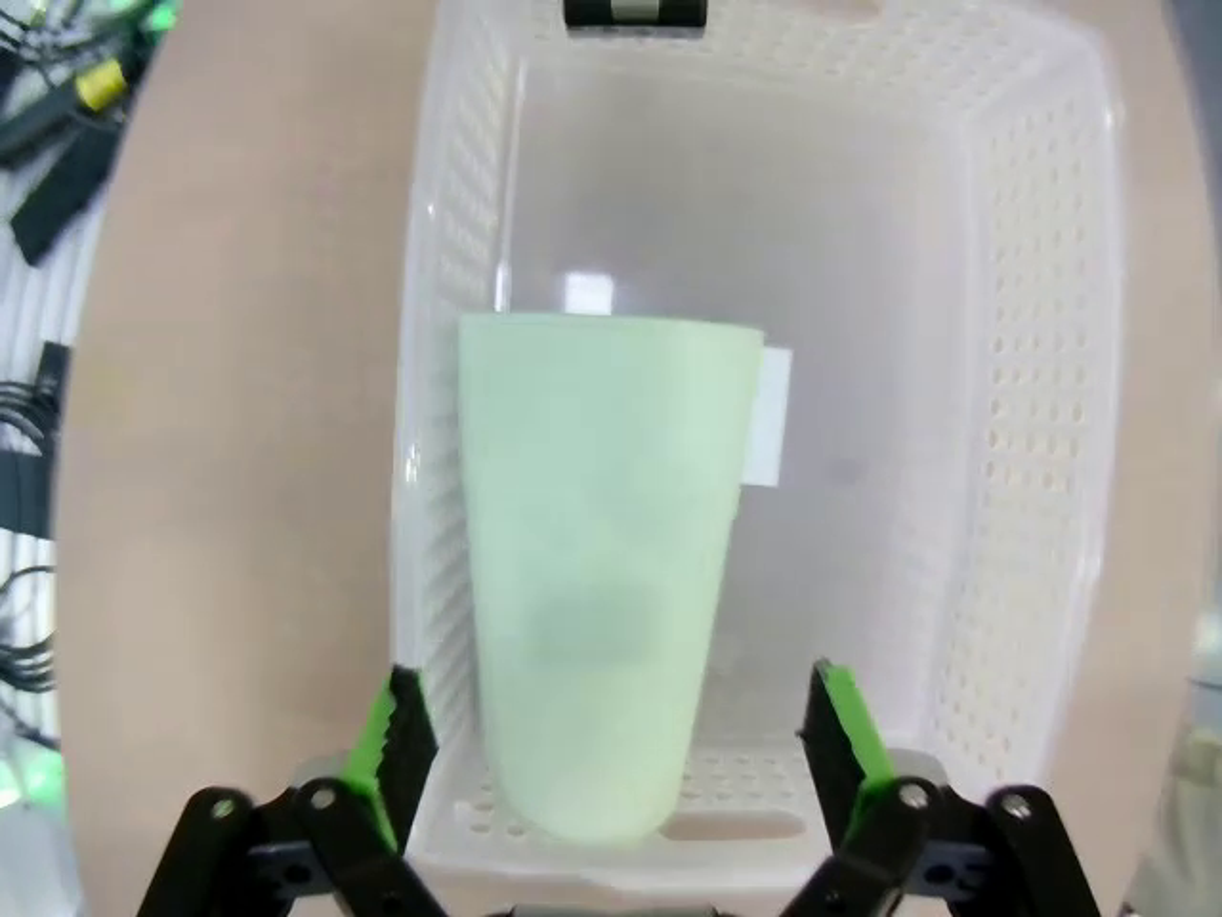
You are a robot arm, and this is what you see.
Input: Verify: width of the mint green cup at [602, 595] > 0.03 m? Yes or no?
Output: yes
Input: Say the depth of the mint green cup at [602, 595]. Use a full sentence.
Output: In this image, the depth of the mint green cup at [602, 595] is roughly 17 cm.
